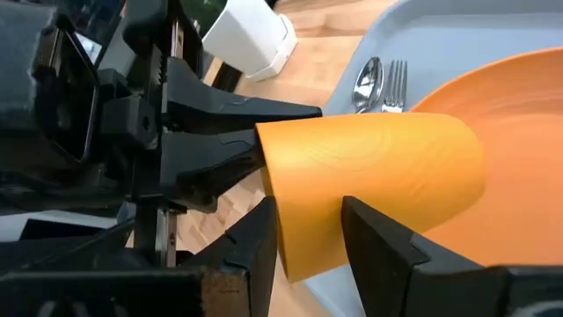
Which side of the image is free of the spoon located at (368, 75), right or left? left
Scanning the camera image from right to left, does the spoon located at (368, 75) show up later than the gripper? no
